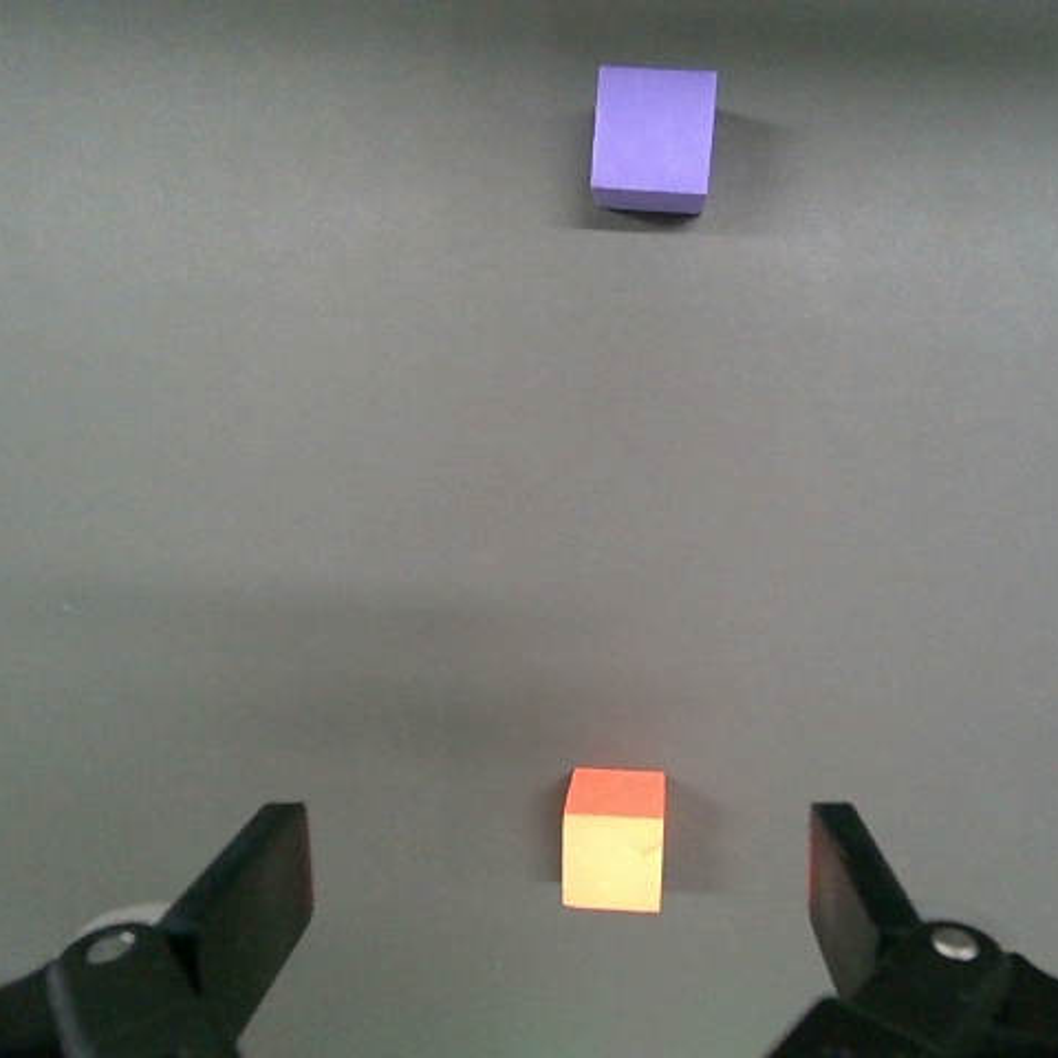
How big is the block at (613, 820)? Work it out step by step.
Actual span ≈ 8.3 cm
Edges: (610, 908), (615, 769)
Apparent span = sqrt((615 - 610)^2 + (908 - 769)^2) = 139 px
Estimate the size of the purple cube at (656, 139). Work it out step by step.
Actual span ≈ 6.1 cm
Edges: (593, 135), (710, 143)
Apparent span = sqrt((710 - 593)^2 + (143 - 135)^2) = 117 px
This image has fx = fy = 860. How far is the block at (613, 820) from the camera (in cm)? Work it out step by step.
Depth = focal length * actual span / apparent span = 860 * 8.3 / 139 = 51.4 cm
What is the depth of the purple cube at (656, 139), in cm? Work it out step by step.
Depth = focal length * actual span / apparent span = 860 * 6.1 / 117 = 44.8 cm
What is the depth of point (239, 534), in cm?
55.2
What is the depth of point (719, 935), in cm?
57.9
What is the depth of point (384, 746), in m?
0.571
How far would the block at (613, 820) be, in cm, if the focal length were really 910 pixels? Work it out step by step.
Depth = focal length * actual span / apparent span = 910 * 8.3 / 139 = 54.3 cm
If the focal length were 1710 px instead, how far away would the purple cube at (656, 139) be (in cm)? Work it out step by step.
Depth = focal length * actual span / apparent span = 1710 * 6.1 / 117 = 89.2 cm
